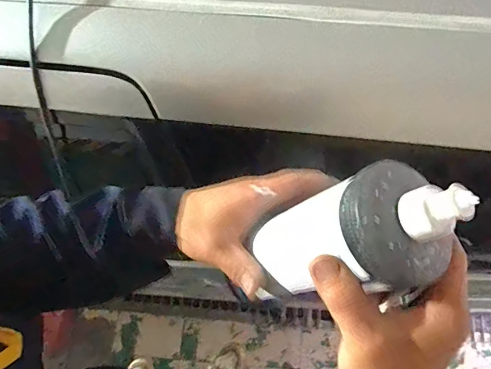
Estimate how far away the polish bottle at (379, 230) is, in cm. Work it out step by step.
Endpoints: (257, 230), (470, 220)
True span ≈ 15.9 cm
Span in the image = √((470 - 257)² + (230 - 220)²) = 213 px
Focal length ≈ 390 px
Depth = focal length × true span / span in the image = 390 × 15.9 / 213 = 29.1 cm
